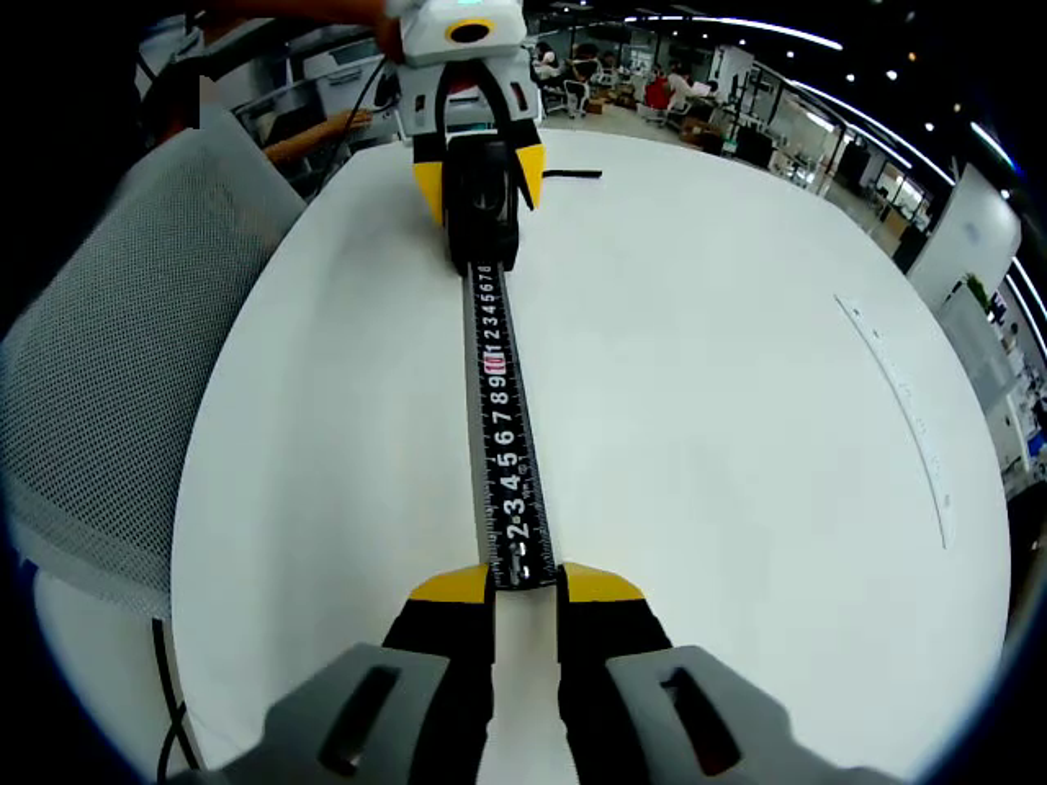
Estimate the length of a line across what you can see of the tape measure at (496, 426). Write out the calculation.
Real size ≈ 2.3 cm
Endpoints: (475, 430), (527, 421)
Size in pixels = √((527 − 475)² + (430 − 421)²) = 53 px
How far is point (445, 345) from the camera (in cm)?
18.3
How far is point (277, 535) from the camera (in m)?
0.123
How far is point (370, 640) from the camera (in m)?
0.105
